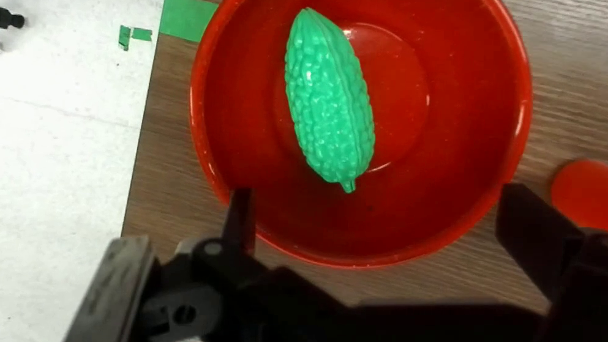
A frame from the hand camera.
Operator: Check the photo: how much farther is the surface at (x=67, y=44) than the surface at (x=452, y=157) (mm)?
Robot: 738
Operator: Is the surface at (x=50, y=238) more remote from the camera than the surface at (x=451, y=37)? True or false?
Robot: True.
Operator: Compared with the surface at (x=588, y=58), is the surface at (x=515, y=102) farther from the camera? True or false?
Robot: False.
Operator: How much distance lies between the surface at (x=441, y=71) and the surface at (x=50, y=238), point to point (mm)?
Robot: 1099
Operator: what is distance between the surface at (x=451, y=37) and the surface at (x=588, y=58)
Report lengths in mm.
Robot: 87
